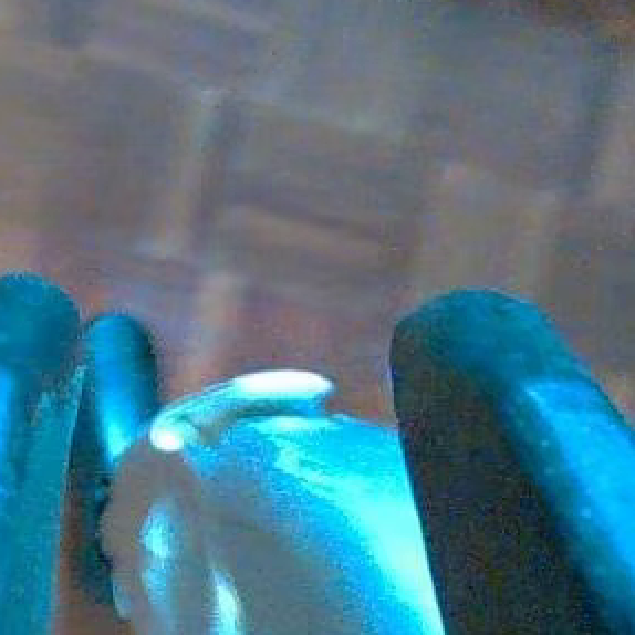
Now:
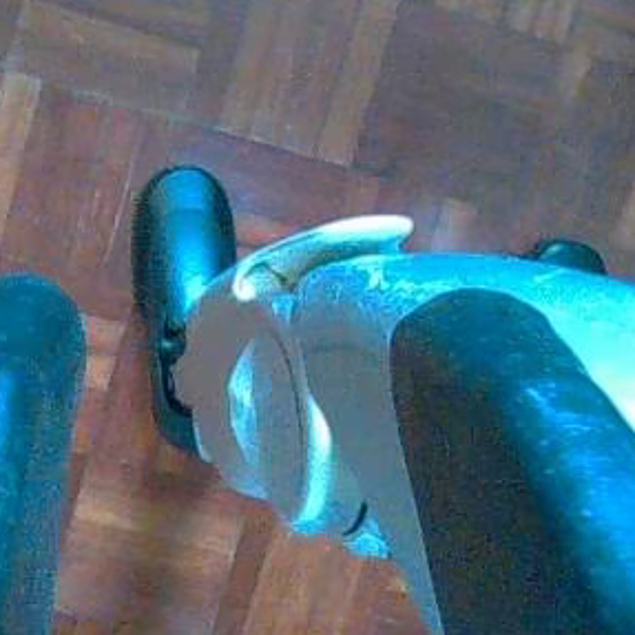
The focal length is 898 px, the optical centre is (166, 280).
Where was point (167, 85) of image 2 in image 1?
[351, 280]
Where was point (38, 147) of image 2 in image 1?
[233, 341]
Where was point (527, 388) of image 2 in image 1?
on the gripper
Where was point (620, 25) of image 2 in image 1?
out of view
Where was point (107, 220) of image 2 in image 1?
hidden
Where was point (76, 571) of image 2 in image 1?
out of view
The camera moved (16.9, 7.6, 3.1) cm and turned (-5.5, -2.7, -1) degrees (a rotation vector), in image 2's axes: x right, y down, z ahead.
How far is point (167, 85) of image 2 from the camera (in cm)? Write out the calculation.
Same point in image 1: (351, 280)
Lens distortion: small
Without the rotation = (351, 280) rotated by (5.5, 2.7, 1) degrees = (397, 197)
Shift in x = 397 - 167 = 230 px
Pixels from centre = 397 - 166 = 231 px
Depth = (focal length * move right - pixels from centre * move ahead) / shift = (898 * 16.9 - 231 * 3.1) / 230 = (15176.2 - 716.1) / 230 = 14460.1 / 230 = 62.9 cm
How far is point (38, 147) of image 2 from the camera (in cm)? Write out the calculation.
Same point in image 1: (233, 341)
Lens distortion: small
Without the rotation = (233, 341) rotated by (5.5, 2.7, 1) degrees = (275, 256)
Shift in x = 275 - 38 = 237 px
Pixels from centre = 275 - 166 = 109 px
Depth = (focal length * move right - pixels from centre * move ahead) / shift = (898 * 16.9 - 109 * 3.1) / 237 = (15176.2 - 337.9) / 237 = 14838.3 / 237 = 62.6 cm
